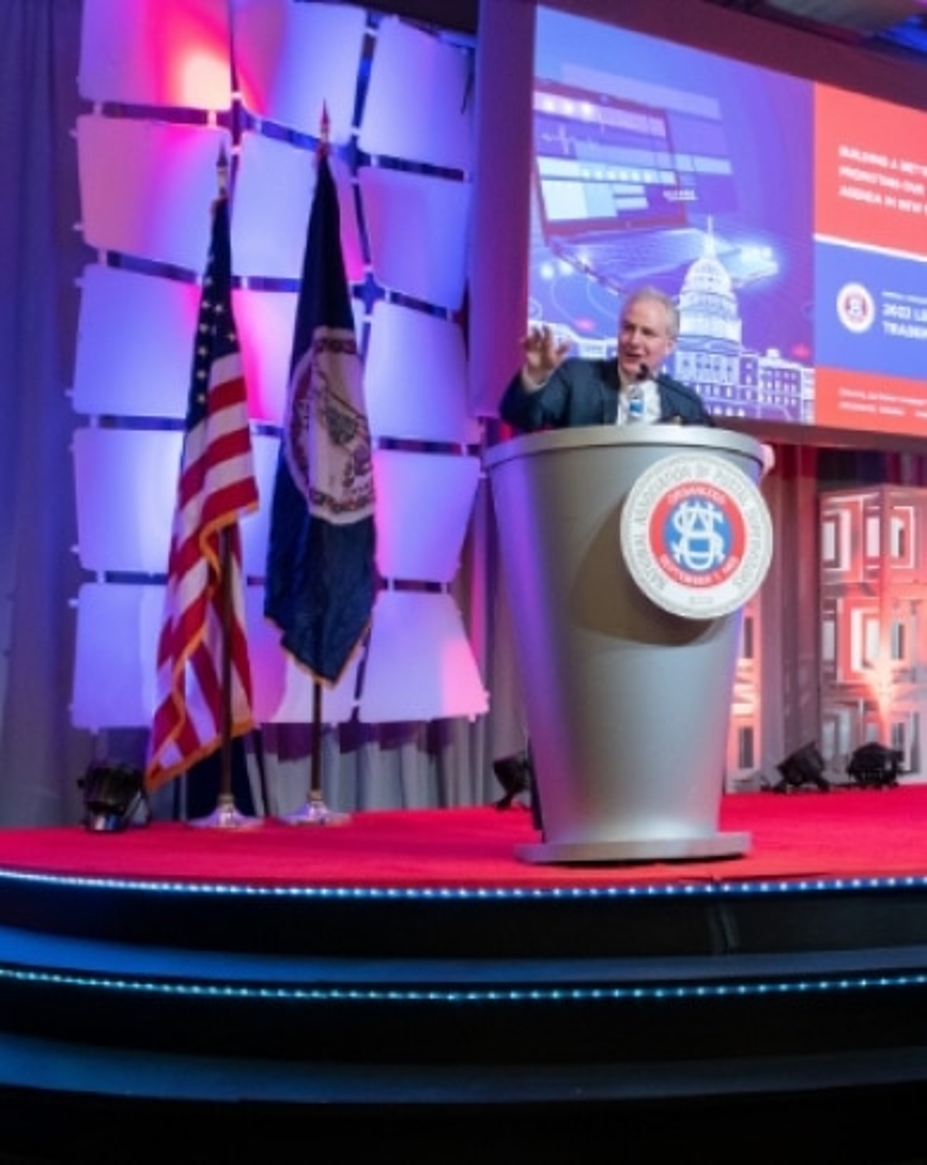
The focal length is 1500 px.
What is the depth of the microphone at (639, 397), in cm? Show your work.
Edges: (642, 364), (636, 422)
Actual span across the line of sight ≈ 11.0 cm
Span in pixels = √((642 − 636)² + (422 − 364)²) = 58 px
Distance from the camera = focal length × actual span ÷ span in pixels = 1500 × 11.0 ÷ 58 = 284.5 cm
